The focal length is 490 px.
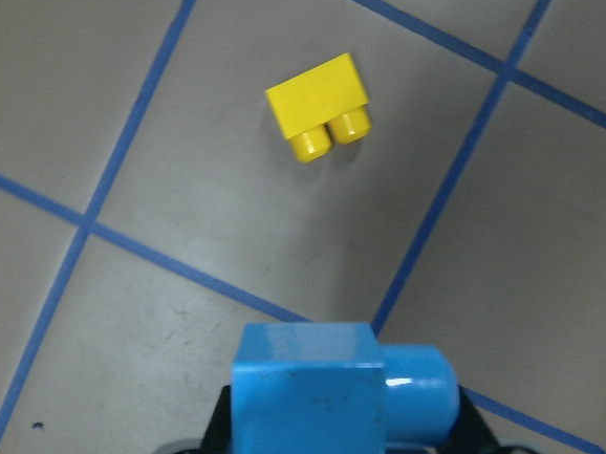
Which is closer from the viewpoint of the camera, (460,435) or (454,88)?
(460,435)

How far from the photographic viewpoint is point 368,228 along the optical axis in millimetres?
379

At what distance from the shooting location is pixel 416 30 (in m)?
0.364

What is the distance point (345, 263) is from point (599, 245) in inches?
7.95

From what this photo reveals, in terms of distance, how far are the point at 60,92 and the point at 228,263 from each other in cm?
17.9

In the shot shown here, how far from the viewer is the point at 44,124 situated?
369 mm

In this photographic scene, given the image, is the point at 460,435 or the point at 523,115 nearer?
the point at 460,435

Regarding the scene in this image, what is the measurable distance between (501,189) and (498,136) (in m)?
0.040

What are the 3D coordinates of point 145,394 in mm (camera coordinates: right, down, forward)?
(-126, 134, 388)

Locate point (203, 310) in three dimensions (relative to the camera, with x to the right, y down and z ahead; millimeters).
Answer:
(-78, 66, 383)

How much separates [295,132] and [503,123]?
0.163 metres

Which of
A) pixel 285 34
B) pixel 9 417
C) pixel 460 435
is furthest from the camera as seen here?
pixel 9 417

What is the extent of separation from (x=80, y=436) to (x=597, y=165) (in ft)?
1.518

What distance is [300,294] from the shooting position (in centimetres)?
38.3

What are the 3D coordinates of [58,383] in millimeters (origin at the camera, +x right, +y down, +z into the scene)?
(-195, 124, 387)

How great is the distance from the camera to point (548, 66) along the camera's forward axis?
1.209 ft

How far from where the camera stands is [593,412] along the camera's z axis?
396 mm

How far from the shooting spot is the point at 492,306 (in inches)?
15.20

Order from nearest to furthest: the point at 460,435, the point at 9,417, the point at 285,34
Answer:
the point at 460,435, the point at 285,34, the point at 9,417

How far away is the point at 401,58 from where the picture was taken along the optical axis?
14.44 inches

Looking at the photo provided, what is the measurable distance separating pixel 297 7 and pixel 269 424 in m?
0.324

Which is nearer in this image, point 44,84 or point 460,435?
point 460,435

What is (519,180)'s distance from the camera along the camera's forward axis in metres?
0.377
